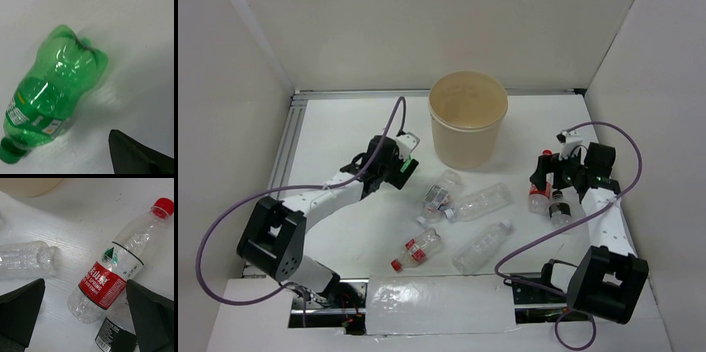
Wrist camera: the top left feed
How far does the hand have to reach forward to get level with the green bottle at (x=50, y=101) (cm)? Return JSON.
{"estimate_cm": 4}
